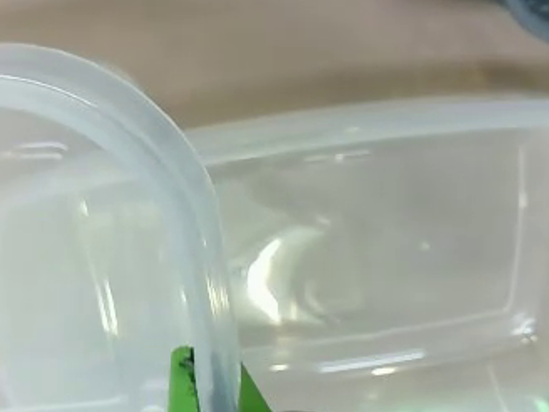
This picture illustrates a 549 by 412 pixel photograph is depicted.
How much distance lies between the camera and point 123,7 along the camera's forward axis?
281mm

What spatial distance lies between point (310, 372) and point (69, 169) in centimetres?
19.7

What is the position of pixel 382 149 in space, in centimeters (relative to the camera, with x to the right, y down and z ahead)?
(5.8, -3.0, 32.3)

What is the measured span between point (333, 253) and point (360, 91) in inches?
3.67

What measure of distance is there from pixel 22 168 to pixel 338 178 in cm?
16.4

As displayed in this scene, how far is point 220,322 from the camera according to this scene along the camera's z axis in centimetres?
13.0

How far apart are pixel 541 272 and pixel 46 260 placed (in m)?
0.298

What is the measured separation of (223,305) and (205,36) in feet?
0.633

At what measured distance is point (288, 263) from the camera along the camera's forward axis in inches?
13.54

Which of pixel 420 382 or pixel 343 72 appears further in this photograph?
pixel 420 382

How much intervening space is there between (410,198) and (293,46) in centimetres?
10.7

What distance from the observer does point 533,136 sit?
1.078 ft

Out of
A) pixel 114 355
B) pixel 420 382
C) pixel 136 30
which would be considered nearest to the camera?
pixel 136 30

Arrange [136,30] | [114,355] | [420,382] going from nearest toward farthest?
[136,30]
[114,355]
[420,382]

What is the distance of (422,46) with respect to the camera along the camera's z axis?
0.997 ft

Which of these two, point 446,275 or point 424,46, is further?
point 446,275

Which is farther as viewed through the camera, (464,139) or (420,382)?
(420,382)

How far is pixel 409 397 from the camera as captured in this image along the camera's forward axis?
0.377 meters

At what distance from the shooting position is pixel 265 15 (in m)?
0.290

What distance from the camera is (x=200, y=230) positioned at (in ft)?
0.415

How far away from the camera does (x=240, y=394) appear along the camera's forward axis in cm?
13.2

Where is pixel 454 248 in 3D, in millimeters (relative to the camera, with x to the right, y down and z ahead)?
(107, 24, 352)

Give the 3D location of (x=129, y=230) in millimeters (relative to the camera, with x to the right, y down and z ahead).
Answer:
(-72, 12, 296)
